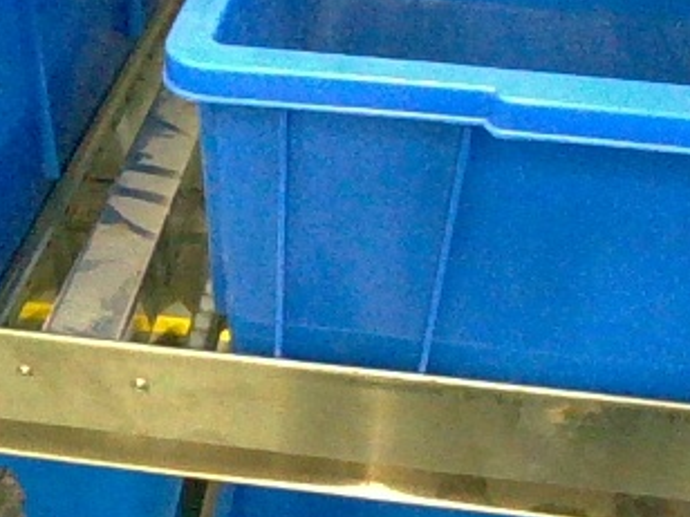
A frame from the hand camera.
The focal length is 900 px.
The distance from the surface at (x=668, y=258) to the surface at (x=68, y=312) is 279 millimetres.
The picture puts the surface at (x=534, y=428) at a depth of 374 millimetres.
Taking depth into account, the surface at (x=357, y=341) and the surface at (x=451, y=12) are 522 millimetres apart.
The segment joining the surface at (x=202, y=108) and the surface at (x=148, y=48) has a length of 353 millimetres.
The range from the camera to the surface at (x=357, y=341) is 410 millimetres.
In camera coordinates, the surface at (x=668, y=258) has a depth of 360 millimetres.
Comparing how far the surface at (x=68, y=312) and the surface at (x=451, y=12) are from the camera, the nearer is the surface at (x=68, y=312).
